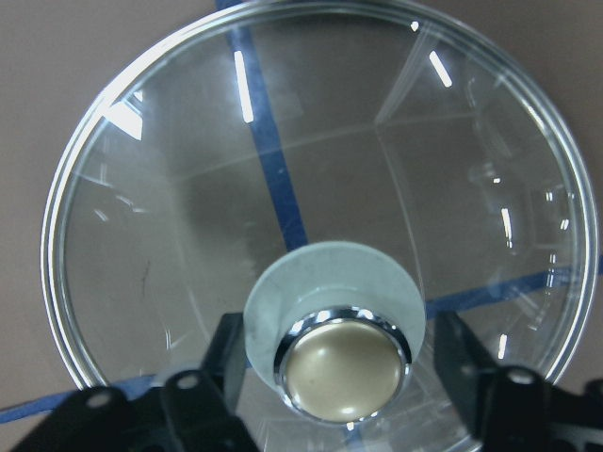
Q1. wrist view, how much up or down to line the jaws with the lid at (281, 126)?
1: 2.9 inches up 2: 2.9 inches down
A1. 1

Q2. Along the direction of approach, how far does the lid at (281, 126) lie ahead of the tips?
1: 6.2 inches 2: 2.8 inches 3: 1.3 inches 4: 13.5 inches
A2. 3

Q3. Estimate how far the lid at (281, 126) sits to the left or right of the gripper tips.
1: 0.9 inches to the right 2: 0.9 inches to the left
A3. 2

